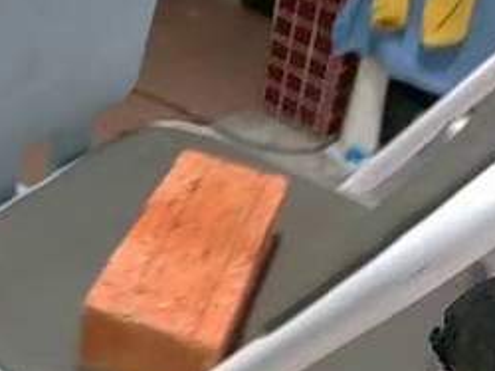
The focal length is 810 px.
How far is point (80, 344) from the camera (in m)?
0.58
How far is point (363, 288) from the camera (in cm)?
29.1
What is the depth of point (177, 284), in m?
0.55
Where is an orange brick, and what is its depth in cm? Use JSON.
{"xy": [167, 304], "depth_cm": 53.3}
